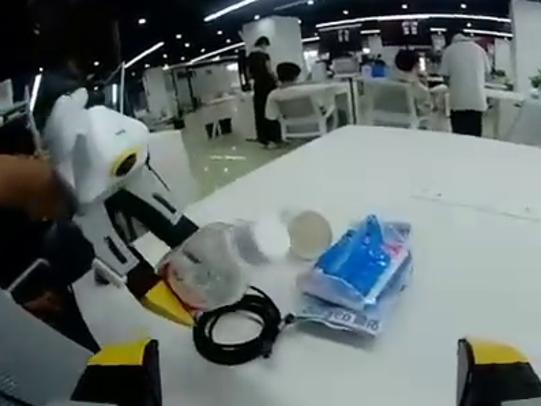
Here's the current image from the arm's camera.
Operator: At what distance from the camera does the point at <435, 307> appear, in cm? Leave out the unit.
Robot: 28.2
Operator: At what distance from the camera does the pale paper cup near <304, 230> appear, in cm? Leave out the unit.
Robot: 40.6
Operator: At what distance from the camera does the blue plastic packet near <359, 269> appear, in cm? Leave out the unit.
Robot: 32.4
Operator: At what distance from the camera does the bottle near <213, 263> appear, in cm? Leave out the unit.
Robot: 19.8
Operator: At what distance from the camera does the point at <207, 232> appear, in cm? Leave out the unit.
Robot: 20.8
